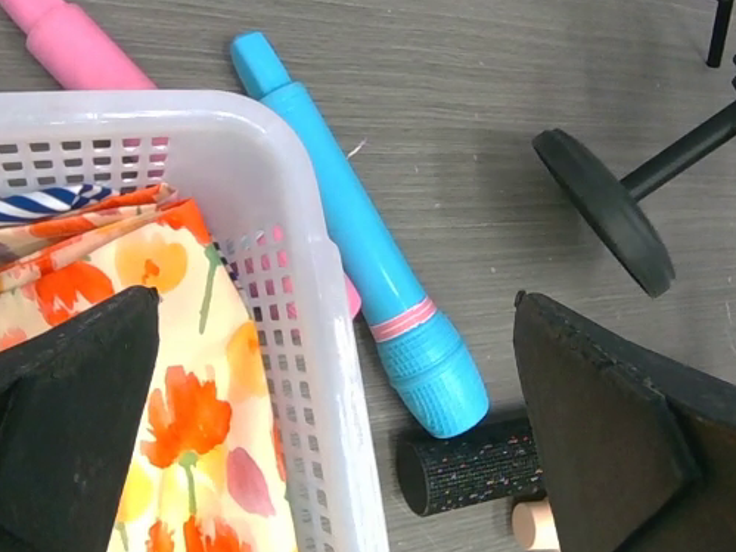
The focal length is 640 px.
Lateral offset, tool tip to the bright blue stick-shaped microphone at column 429, row 366? Reply in plain English.
About 4.5cm right, I think.
How far off is the bright blue stick-shaped microphone at column 429, row 366 from whoever took this picture? Reply in plain English.
32.0cm, roughly.
